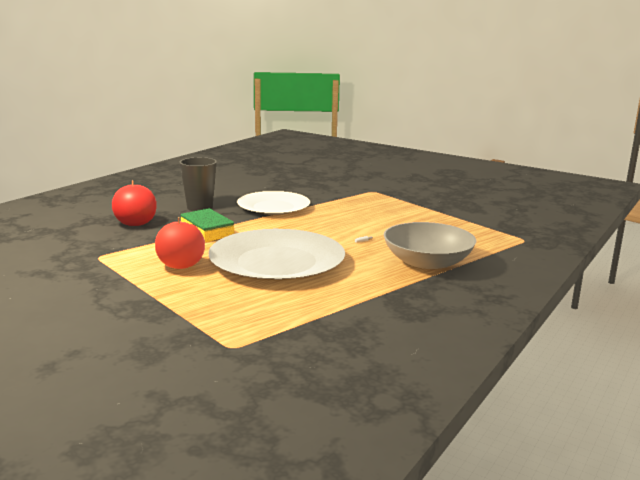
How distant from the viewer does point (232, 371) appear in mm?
831

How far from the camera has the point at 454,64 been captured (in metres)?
3.70

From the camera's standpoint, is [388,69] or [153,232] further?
[388,69]

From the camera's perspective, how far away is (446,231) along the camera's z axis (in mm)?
1216

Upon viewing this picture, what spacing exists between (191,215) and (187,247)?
0.21 m

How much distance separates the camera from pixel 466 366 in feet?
2.80

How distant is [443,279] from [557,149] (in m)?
3.04

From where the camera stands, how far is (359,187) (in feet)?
5.21

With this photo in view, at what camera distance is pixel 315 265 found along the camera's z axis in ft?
3.71

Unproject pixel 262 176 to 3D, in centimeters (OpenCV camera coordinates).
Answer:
(-13.6, -15.0, 166.0)

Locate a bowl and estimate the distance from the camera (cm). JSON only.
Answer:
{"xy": [429, 242], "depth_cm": 121.9}

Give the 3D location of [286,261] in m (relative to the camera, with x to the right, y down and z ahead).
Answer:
(-0.055, 0.035, 1.149)

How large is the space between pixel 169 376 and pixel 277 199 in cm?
70.0

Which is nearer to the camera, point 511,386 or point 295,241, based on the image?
point 295,241

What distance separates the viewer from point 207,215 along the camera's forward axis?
4.222 ft

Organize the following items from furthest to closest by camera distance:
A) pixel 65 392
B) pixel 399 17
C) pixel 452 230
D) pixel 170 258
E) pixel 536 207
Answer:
pixel 399 17 → pixel 536 207 → pixel 452 230 → pixel 170 258 → pixel 65 392

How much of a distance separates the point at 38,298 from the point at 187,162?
489mm

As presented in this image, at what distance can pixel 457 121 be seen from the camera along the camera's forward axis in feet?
12.48
